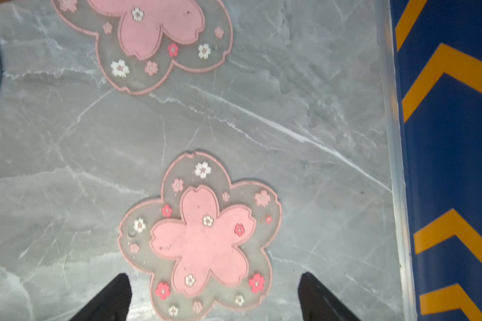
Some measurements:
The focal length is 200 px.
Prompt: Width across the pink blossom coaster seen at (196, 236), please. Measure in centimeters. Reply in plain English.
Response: The pink blossom coaster seen at (196, 236) is roughly 15.0 centimeters across.

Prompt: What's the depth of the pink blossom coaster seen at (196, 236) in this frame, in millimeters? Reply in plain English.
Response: In camera coordinates, the pink blossom coaster seen at (196, 236) has a depth of 188 millimeters.

